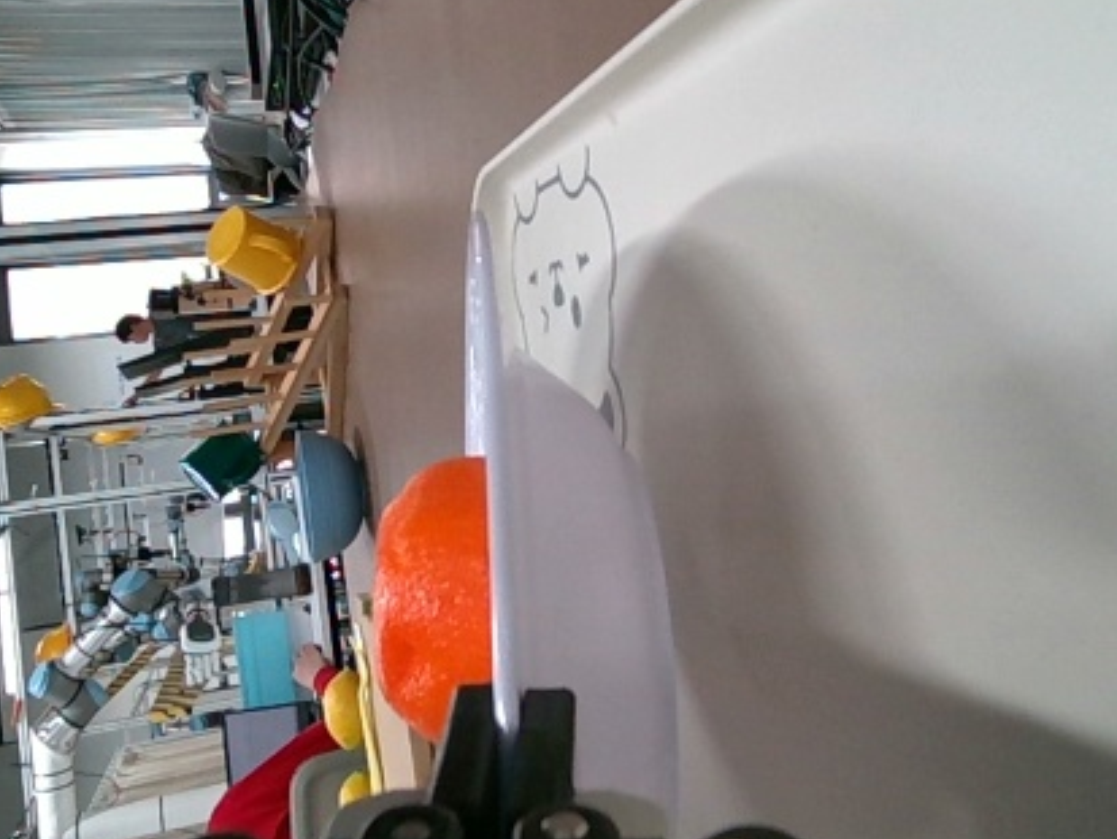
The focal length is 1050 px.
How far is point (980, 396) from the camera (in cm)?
16.1
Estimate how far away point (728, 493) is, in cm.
24.9
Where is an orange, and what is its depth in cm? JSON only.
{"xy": [431, 542], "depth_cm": 23.9}
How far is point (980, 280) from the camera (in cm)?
15.9
